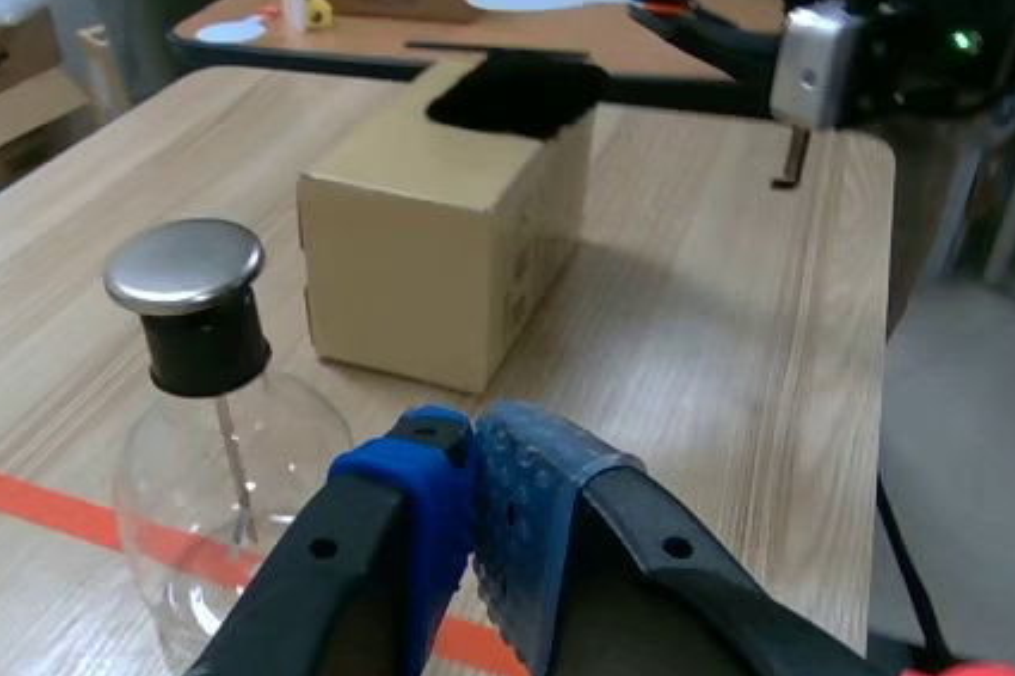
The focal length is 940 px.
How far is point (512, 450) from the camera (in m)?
0.116
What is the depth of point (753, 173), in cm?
65.2
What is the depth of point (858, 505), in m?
0.404
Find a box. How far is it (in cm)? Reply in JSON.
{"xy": [435, 225], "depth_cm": 42.3}
